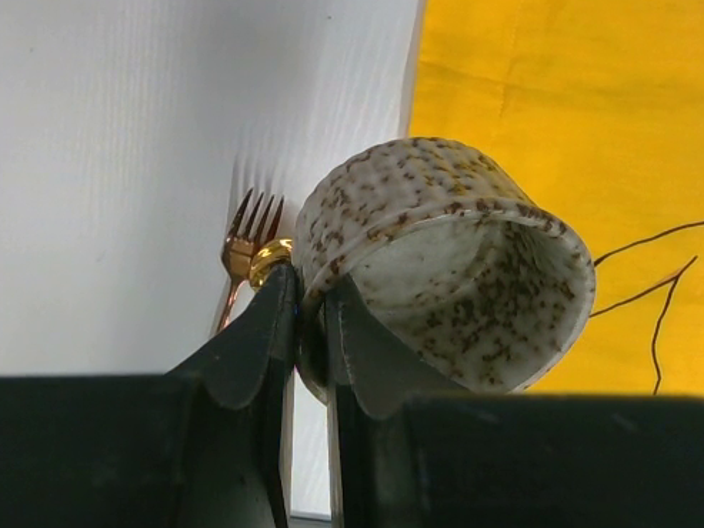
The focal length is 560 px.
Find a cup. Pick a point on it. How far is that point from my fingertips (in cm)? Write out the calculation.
Where the fingertips would meet: at (310, 279), depth ≈ 14.9 cm
Cup: at (481, 281), depth ≈ 16.2 cm
Forward = object depth - fingertip depth = 16.2 - 14.9 = 1.3 cm
Right of the fingertips ≈ 5.0 cm
Down from the fingertips ≈ 0.2 cm
Total distance = sqrt(forward^2 + right^2 + down^2) = sqrt(1.3^2 + 5.0^2 + 0.2^2) = 5.2 cm
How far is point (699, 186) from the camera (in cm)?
28.4
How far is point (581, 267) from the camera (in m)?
0.125
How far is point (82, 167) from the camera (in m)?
0.279
